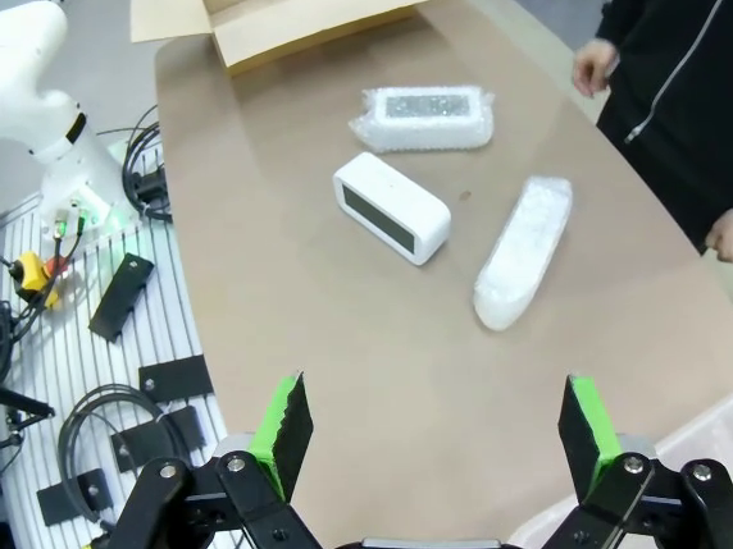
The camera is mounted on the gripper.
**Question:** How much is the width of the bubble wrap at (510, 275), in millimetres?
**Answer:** Approximately 53 millimetres

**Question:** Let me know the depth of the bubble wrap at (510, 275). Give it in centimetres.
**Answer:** Approximately 43 centimetres

